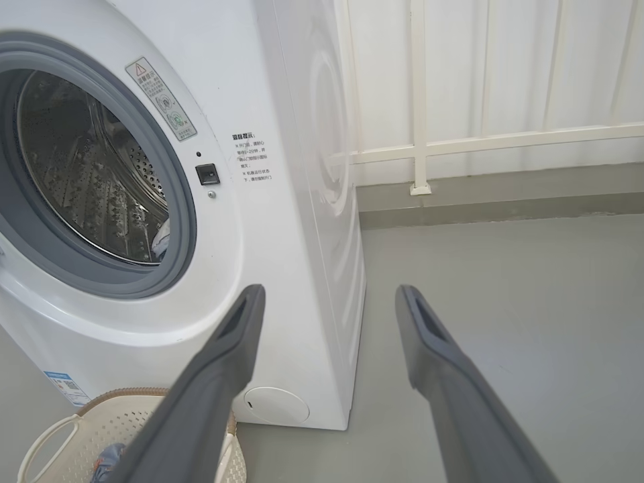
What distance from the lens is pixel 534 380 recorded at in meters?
0.560

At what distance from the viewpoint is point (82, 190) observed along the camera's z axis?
0.544 meters

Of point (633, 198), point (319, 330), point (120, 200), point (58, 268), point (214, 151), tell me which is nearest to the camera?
point (214, 151)

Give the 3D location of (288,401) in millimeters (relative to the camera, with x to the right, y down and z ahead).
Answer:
(-50, 246, 509)

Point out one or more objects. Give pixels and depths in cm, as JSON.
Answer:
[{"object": "machine", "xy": [330, 292], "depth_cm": 45.0}, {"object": "white railing", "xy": [494, 140], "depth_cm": 100.0}, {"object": "low kerb", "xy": [528, 202], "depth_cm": 96.3}]

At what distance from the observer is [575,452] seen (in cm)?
45.7

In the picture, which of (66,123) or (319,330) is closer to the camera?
(319,330)

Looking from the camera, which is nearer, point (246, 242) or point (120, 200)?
point (246, 242)

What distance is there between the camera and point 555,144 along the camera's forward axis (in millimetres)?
1061

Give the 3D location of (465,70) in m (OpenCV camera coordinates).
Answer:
(0.415, -0.492, 0.943)

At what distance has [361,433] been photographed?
0.541m

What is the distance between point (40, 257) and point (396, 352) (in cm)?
62.6

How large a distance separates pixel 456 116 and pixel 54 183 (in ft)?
3.347

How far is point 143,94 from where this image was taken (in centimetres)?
31.7

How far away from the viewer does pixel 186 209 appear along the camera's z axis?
379 mm

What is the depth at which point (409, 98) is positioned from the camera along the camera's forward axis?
3.259 feet

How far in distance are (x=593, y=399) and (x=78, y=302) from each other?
82.3 centimetres

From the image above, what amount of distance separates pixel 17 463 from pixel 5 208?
507 millimetres
